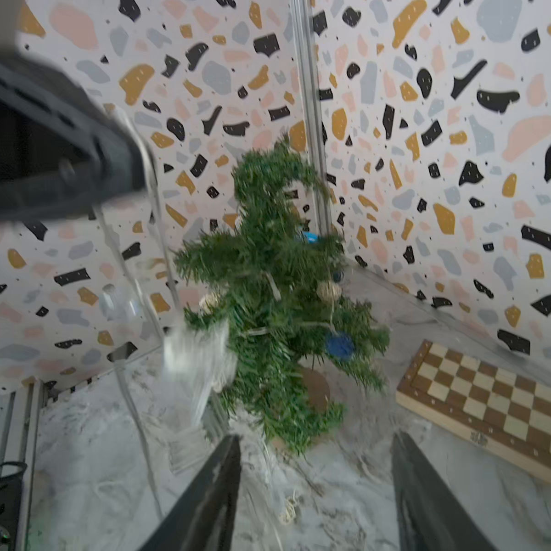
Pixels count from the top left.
Prompt: Imagine arms parked at each side of the frame. Which arm, left or right, would need to stretch less to reach the chessboard at pixel x=504, y=412?
Response: right

Prompt: If a right-to-left scan line sweeps across the photo, does it pass the gripper before or after the smaller tree at pixel x=266, y=272?
Response: before

